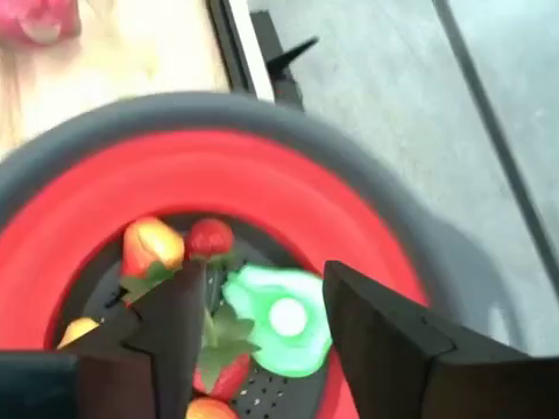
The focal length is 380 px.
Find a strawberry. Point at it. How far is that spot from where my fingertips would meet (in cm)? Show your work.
Where the fingertips would meet: at (266, 274), depth: about 10.9 cm
Strawberry: at (209, 238), depth: about 19.1 cm
Ahead = object depth - fingertip depth = 19.1 - 10.9 = 8.2 cm
Right of the fingertips: about -2.1 cm
Down from the fingertips: about -0.5 cm
Straight-line distance = sqrt(ahead^2 + right^2 + down^2) = sqrt(8.2^2 + (-2.1)^2 + (-0.5)^2) = 8.5 cm
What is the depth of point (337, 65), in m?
1.467
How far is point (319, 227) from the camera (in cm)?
18.1
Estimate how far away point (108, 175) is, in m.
0.153
